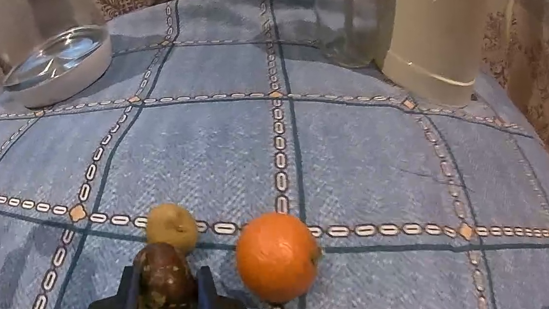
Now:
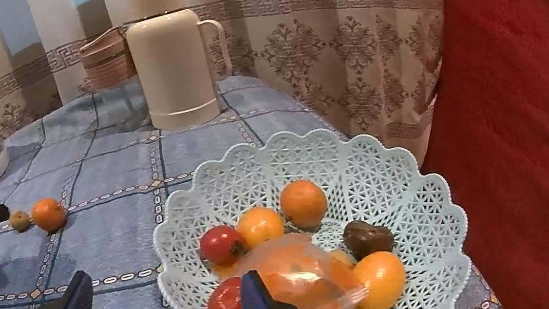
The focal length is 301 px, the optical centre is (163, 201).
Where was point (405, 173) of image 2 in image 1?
out of view
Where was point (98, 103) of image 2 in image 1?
[276, 2]
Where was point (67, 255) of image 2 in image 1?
out of view
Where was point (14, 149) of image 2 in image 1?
[122, 39]
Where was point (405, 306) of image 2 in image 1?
out of view
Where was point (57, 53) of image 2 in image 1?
out of view
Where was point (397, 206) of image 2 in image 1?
out of view
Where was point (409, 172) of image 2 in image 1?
out of view
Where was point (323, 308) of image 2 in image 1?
out of view
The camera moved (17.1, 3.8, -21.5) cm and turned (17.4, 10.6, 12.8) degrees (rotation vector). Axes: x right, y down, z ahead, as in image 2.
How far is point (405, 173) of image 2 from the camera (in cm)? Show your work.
Same point in image 1: out of view, so can't triangulate
Depth by eye ≈ 18.2 cm
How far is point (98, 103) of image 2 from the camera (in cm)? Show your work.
Same point in image 1: (276, 2)
Lens distortion: too large to triangulate
Depth by eye ≈ 59.9 cm
